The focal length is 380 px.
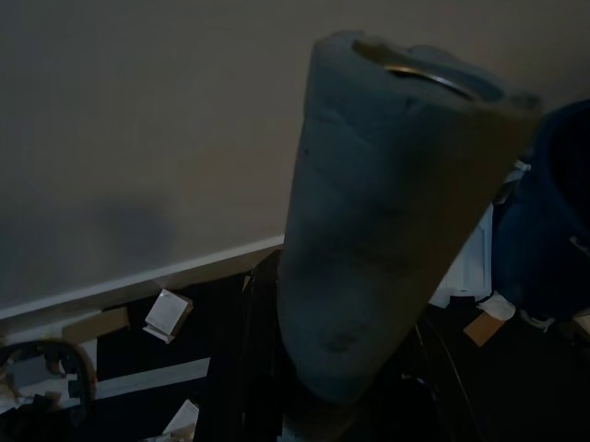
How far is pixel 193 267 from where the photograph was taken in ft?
2.153

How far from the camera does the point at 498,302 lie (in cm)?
61.8

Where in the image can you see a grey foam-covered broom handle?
[387, 212]

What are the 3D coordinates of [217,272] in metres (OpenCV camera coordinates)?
(-0.145, 0.094, 0.683)

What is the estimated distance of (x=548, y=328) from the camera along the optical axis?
0.602 metres

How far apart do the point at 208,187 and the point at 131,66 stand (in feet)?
0.614

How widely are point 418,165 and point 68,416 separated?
777mm

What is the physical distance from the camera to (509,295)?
0.612 m

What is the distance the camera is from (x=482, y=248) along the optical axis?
623 mm

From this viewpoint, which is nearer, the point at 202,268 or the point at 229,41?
the point at 229,41

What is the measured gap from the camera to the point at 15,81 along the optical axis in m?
0.281

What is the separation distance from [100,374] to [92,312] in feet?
0.365

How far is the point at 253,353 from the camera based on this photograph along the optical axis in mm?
62

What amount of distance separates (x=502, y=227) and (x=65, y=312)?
30.05 inches

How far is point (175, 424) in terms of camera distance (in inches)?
23.72

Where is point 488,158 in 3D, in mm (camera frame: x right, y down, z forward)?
(26, -8, 50)

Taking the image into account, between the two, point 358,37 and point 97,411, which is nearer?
point 358,37
